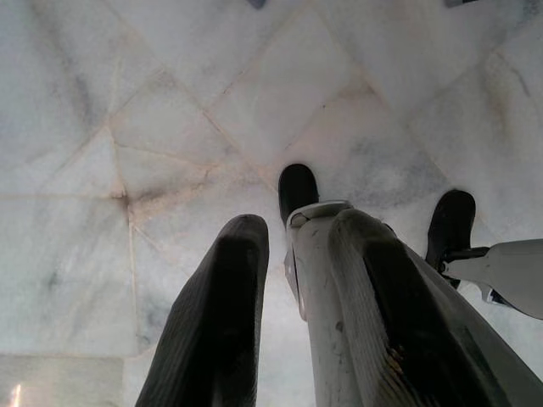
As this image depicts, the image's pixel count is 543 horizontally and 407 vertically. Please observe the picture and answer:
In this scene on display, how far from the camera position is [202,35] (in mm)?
617

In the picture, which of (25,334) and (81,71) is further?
(25,334)

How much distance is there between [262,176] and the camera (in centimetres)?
64.6

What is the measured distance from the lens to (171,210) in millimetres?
658

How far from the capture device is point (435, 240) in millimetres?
635

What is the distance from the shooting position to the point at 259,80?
2.048 ft

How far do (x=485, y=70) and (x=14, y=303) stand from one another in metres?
1.00

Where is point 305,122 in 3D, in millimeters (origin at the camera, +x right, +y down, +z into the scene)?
(55, -146, 632)

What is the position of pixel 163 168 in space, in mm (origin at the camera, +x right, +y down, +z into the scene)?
(-208, -64, 648)

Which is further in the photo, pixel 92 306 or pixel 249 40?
pixel 92 306

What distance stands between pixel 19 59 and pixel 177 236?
0.43 m

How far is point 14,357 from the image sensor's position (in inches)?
27.67

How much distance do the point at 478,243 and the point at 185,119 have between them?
60.2cm

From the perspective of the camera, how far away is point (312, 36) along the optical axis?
614 mm

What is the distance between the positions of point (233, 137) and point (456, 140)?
409 mm

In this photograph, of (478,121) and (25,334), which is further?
(25,334)

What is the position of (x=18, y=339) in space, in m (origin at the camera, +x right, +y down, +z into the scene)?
(-0.520, 0.278, 0.698)

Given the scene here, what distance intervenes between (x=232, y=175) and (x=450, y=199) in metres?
0.41

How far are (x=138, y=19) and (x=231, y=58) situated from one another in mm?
180

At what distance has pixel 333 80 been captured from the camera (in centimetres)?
62.2

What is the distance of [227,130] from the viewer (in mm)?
637
